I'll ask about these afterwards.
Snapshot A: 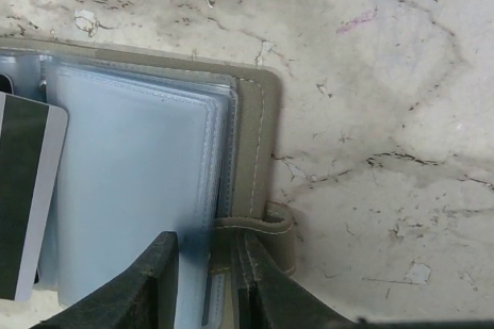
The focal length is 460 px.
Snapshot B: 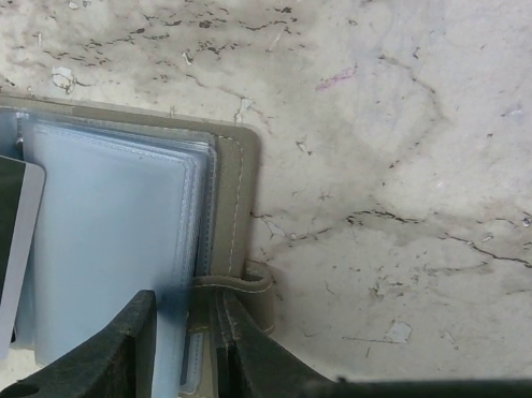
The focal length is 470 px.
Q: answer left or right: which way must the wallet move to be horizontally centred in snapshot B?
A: right
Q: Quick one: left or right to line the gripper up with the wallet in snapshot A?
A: left
